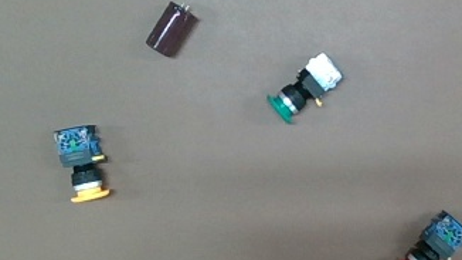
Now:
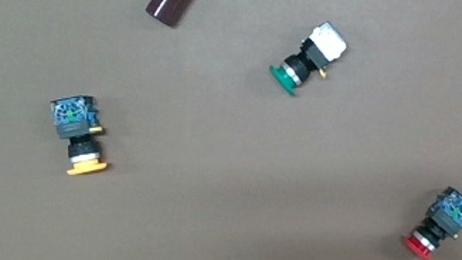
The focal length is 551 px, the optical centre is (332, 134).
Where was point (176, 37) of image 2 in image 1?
[176, 67]
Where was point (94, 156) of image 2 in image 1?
[97, 184]
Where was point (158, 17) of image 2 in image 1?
[157, 49]
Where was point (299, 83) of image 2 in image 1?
[296, 111]
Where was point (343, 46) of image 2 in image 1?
[338, 75]
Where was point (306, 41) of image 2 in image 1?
[303, 72]
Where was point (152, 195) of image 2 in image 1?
[153, 220]
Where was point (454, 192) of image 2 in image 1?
[447, 216]
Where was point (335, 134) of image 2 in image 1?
[331, 160]
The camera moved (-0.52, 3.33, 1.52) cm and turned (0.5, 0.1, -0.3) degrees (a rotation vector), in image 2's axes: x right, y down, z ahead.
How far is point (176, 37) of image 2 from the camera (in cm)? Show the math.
Match in image 1: (176, 67)
Lens distortion: small
Corrected for the turn = (176, 67) rotated by (-0.5, -0.1, 0.3) degrees = (175, 71)
Disparity in y = 71 − 37 = 34 px
Pixels from centre = 71 − 134 = -63 px
Depth = (focal length × move down − pixels from centre × move ahead) / disparity = (551 × 3.33 − (-63) × 1.52) / 34 = (1834.83 − (-95.76)) / 34 = 1930.59 / 34 = 56.8 cm
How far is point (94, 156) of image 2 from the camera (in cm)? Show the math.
Match in image 1: (97, 184)
Lens distortion: small
Corrected for the turn = (97, 184) rotated by (-0.5, -0.1, 0.3) degrees = (95, 188)
Disparity in y = 188 − 156 = 32 px
Pixels from centre = 188 − 134 = 54 px
Depth = (focal length × move down − pixels from centre × move ahead) / disparity = (551 × 3.33 − 54 × 1.52) / 32 = (1834.83 − 82.08) / 32 = 1752.75 / 32 = 54.8 cm
